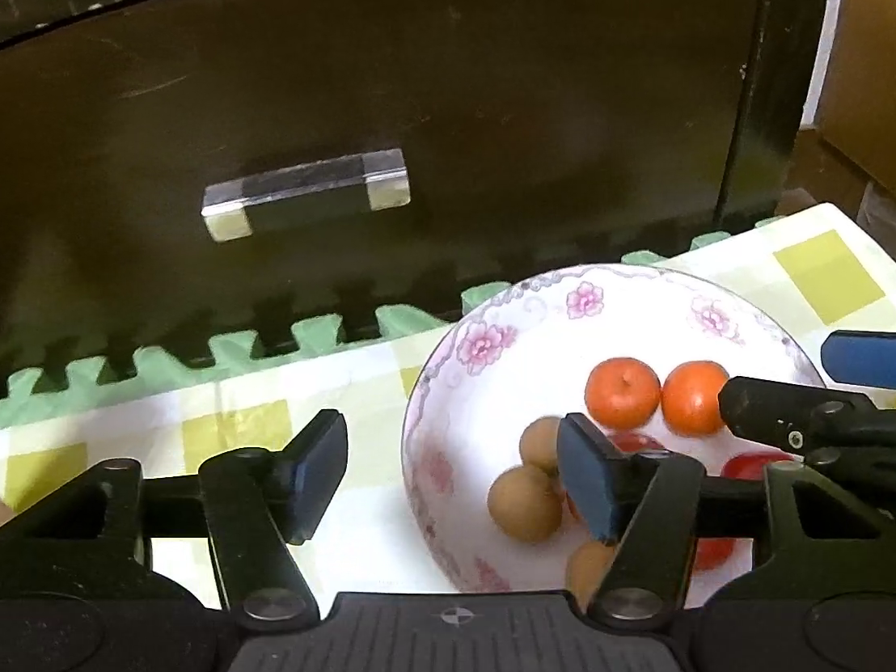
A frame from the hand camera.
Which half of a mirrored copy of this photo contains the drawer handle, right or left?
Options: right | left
right
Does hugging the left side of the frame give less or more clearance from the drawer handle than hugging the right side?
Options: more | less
less
